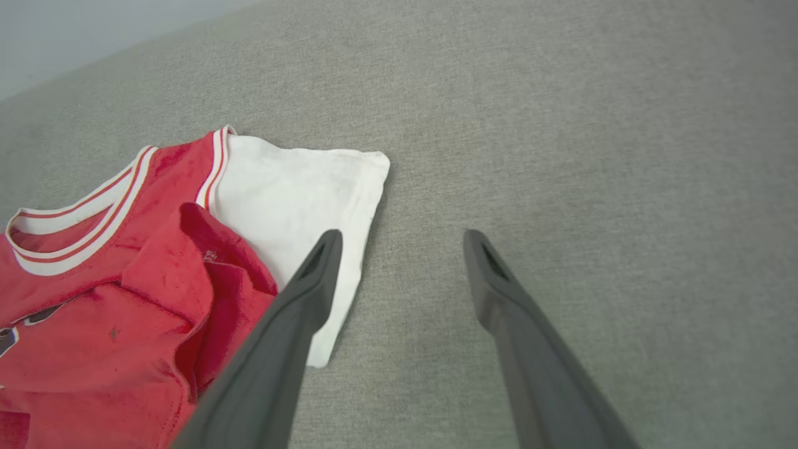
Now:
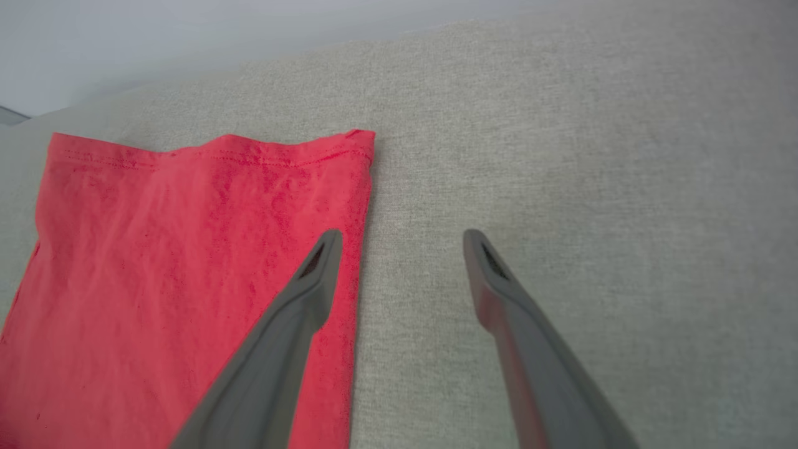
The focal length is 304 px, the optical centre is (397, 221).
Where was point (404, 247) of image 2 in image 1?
[309, 102]
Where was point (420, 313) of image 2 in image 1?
[320, 138]
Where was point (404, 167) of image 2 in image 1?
[309, 56]
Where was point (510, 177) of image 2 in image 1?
[381, 48]
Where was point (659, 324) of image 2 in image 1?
[481, 111]
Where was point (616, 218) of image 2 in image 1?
[451, 57]
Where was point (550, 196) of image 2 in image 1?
[407, 54]
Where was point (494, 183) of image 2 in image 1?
[371, 53]
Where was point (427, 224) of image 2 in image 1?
[325, 85]
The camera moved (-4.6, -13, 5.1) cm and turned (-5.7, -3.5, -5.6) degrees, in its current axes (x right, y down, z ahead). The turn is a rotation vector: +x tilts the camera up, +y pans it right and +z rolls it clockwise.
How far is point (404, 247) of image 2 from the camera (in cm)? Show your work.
Match in image 1: (309, 102)
Lens distortion: small
Without the rotation = (309, 102) rotated by (5.7, 3.5, 5.6) degrees = (339, 60)
Parallax in y = 60 - 247 = -187 px
Pixels from centre = 60 - 221 = -161 px
Depth = (focal length * move down - pixels from centre * move ahead) / parallax = (304 * (-13) - (-161) * 5.1) / (-187) = (-3952 - (-821.1)) / (-187) = -3130.9 / (-187) = 16.7 cm
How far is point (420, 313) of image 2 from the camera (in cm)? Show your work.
Match in image 1: (320, 138)
Lens distortion: small
Without the rotation = (320, 138) rotated by (5.7, 3.5, 5.6) degrees = (347, 99)
Parallax in y = 99 - 313 = -214 px
Pixels from centre = 99 - 221 = -122 px
Depth = (focal length * move down - pixels from centre * move ahead) / parallax = (304 * (-13) - (-122) * 5.1) / (-214) = (-3952 - (-622.2)) / (-214) = -3329.8 / (-214) = 15.6 cm
